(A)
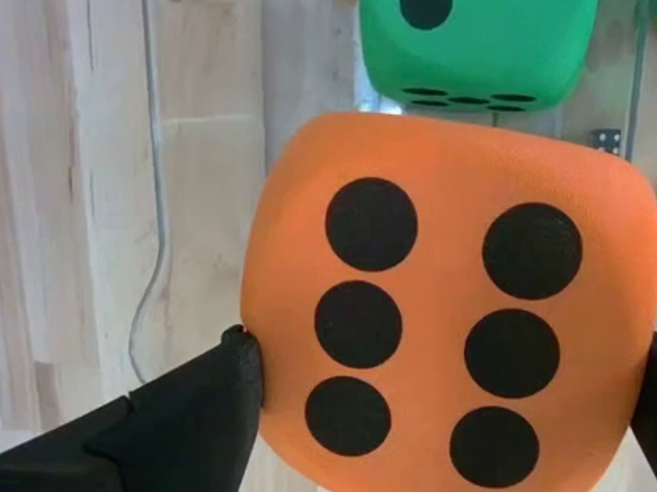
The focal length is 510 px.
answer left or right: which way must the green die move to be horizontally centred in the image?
left
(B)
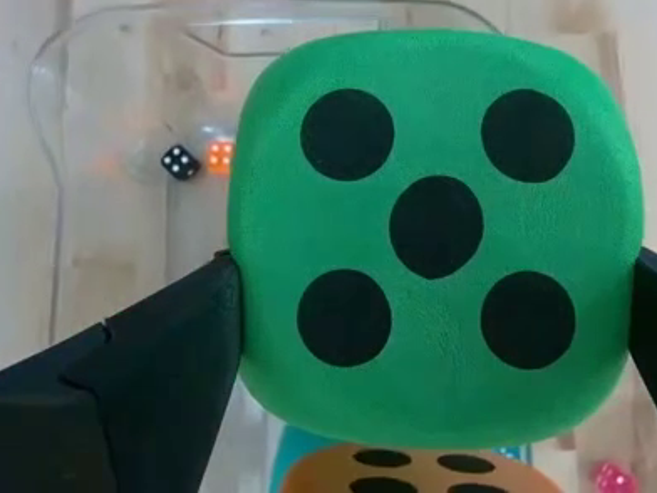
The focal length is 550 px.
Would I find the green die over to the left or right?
right
